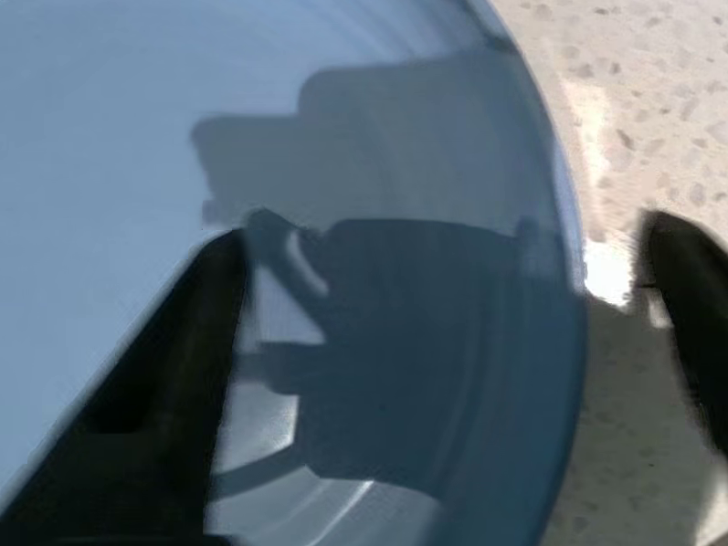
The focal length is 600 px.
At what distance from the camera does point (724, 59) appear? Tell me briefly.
About 4.7 inches.

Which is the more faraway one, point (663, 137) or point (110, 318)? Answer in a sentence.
The more distant is point (110, 318).

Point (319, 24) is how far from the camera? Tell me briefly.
Close to 5.4 inches.

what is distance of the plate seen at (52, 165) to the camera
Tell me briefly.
Approximately 5.9 inches.

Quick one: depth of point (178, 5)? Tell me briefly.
Roughly 5.6 inches.

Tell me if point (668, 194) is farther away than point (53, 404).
nope

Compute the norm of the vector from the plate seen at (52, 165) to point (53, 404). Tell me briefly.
Best guess: 2.3 inches.

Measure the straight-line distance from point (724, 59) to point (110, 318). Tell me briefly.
approx 6.0 inches

